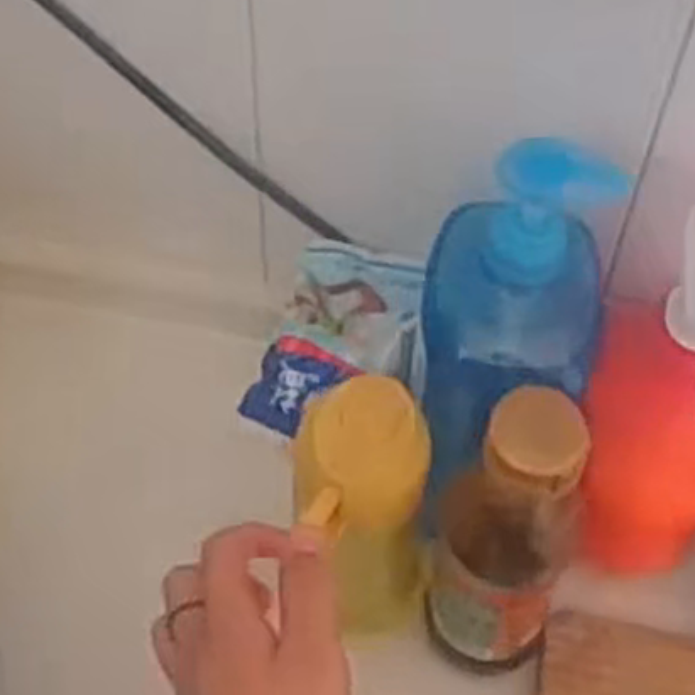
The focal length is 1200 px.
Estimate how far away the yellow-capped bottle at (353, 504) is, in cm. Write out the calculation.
Opposite edges: (361, 374), (361, 634)
Real size ~ 13.4 cm
Size in the image = 634 - 374 = 260 px
Depth = focal length * real size / size in the image = 1200 * 13.4 / 260 = 61.8 cm
